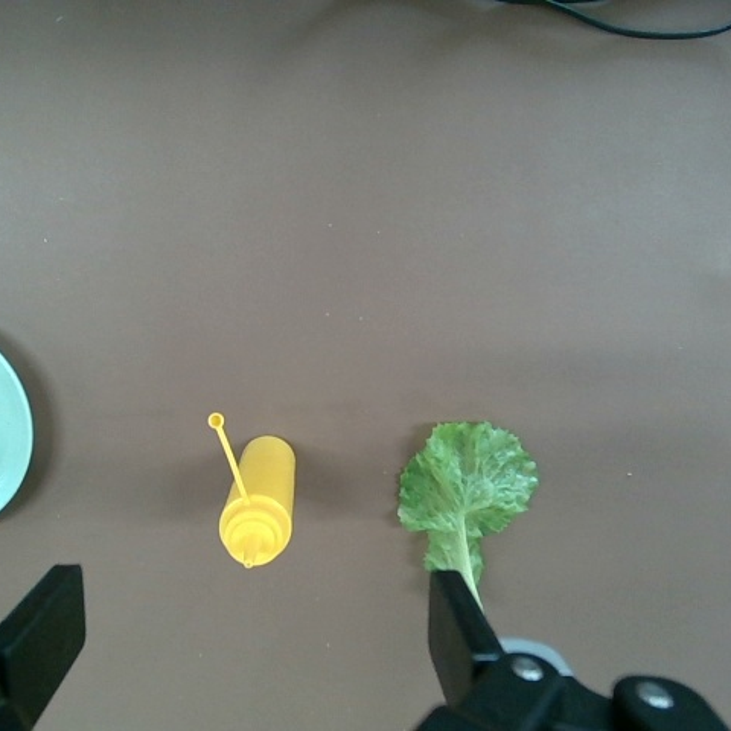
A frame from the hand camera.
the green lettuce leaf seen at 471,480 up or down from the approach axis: down
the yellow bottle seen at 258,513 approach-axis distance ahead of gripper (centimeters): 20.4
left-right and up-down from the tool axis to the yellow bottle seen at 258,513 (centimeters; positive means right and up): [-1.4, -5.7]
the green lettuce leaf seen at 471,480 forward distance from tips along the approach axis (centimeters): 33.1
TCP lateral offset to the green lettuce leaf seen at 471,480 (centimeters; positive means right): 15.9
